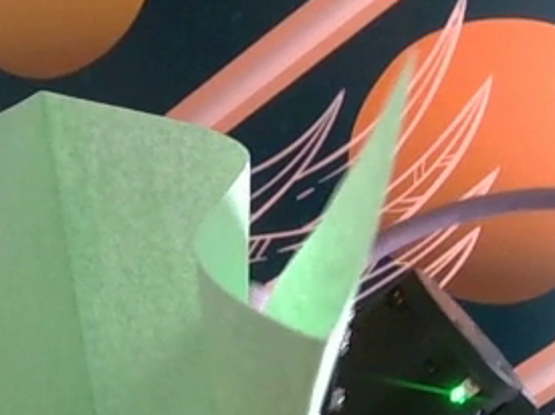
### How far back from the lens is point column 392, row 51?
0.643 meters

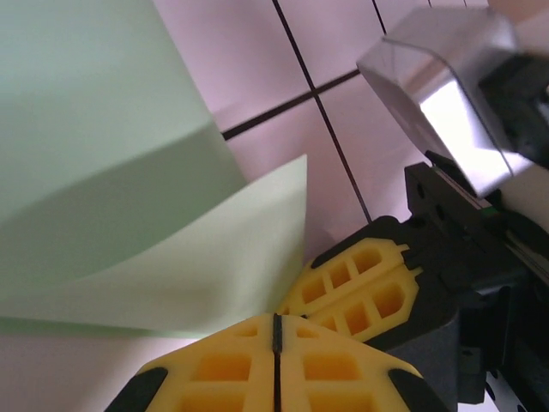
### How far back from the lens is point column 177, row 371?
0.062 meters

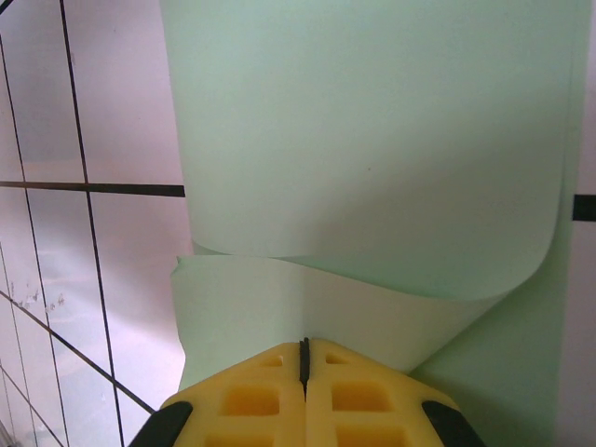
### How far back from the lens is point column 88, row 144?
0.163 meters

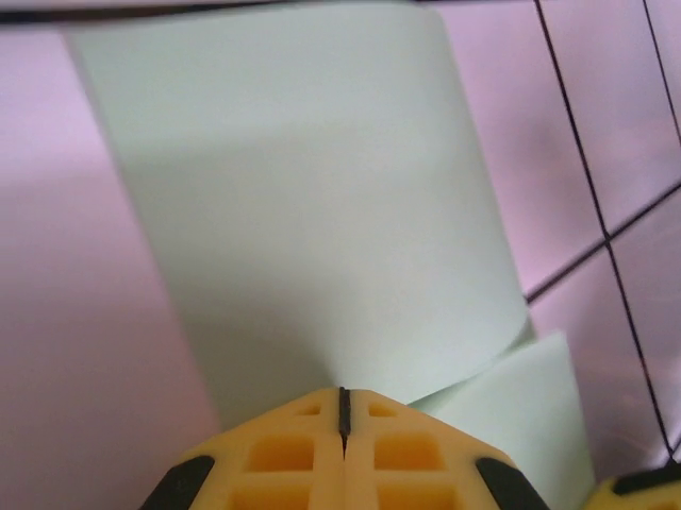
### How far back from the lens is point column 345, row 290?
0.102 meters

